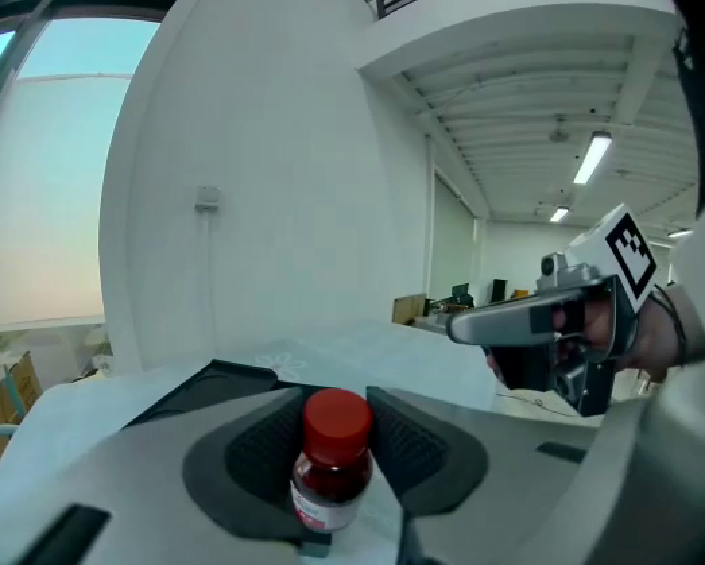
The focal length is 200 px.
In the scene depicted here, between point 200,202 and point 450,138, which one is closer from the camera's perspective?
point 200,202

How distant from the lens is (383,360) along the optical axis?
0.54 m

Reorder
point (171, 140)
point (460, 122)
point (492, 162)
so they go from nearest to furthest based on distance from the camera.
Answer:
point (171, 140), point (460, 122), point (492, 162)

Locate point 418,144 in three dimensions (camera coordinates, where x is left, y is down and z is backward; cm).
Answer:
(-65.9, -134.4, -175.6)

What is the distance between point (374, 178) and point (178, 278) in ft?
4.05

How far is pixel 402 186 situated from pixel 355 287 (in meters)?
0.96

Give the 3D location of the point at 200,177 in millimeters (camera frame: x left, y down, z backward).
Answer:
(527, -378, -562)

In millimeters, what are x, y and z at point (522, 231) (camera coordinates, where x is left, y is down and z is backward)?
(-4197, -1285, -4220)

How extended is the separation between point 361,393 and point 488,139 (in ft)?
9.88

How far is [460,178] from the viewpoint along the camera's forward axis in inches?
110.98

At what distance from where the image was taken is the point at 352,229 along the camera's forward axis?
117.4 cm

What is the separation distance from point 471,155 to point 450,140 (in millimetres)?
555

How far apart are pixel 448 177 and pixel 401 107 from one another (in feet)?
4.94

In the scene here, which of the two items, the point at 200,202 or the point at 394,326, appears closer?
the point at 200,202

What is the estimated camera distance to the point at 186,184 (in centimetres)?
53.2

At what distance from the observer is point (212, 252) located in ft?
2.09

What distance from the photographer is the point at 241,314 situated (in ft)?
2.44

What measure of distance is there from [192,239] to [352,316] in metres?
0.96

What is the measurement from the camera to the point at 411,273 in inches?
72.87

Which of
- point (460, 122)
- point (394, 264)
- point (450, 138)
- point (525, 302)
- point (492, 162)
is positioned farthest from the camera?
point (492, 162)

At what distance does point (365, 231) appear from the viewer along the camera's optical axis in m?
1.27

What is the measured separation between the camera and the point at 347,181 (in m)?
1.10

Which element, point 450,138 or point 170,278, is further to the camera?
point 450,138
